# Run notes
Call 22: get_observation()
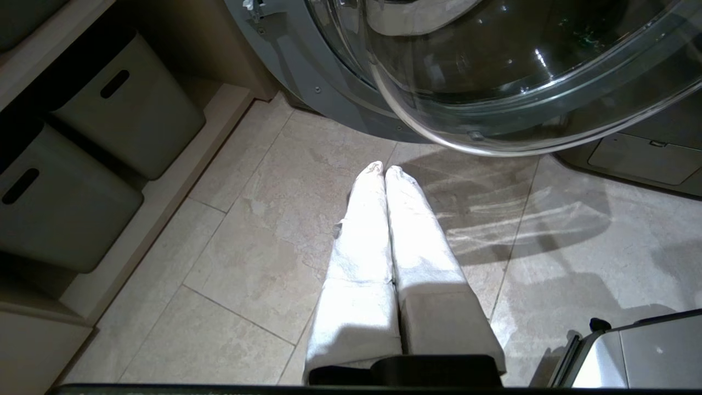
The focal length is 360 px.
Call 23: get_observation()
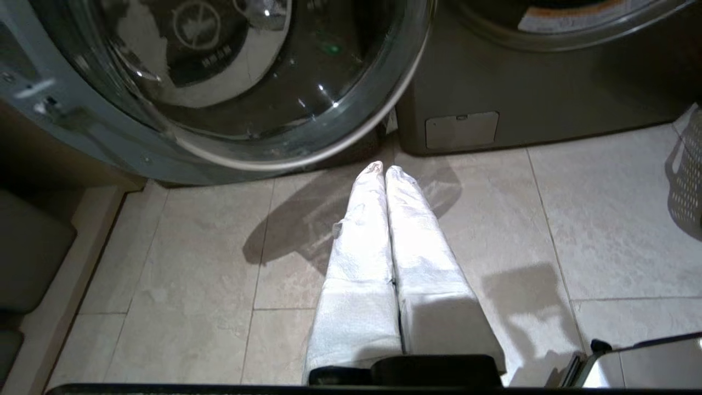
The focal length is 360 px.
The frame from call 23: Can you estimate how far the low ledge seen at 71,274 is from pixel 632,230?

I'd say 1362 mm.

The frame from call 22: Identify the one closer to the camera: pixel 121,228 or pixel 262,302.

The closer one is pixel 262,302.

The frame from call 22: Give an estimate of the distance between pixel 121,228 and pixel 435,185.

My estimate is 821 mm.

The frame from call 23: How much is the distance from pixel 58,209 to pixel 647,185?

Looks like 1569 mm.

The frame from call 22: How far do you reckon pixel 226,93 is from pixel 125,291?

They're about 630 mm apart.

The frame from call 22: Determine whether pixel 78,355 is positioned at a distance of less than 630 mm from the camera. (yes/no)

No.

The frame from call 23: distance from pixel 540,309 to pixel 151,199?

Roughly 1075 mm in a straight line.

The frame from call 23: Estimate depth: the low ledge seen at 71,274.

About 943 mm.

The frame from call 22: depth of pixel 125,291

903 mm.

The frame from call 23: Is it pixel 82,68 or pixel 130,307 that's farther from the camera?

pixel 130,307

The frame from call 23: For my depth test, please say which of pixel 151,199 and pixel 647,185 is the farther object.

The more distant is pixel 151,199.

